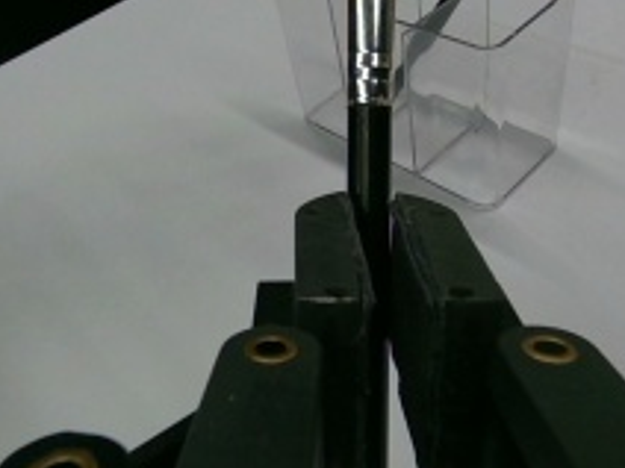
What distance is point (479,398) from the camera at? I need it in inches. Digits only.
3.0
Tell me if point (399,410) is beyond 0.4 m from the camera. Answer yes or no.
No.
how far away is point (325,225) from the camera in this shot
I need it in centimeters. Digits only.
8.6
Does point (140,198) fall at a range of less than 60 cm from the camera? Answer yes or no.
Yes.
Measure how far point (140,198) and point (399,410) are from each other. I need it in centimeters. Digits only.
18.4
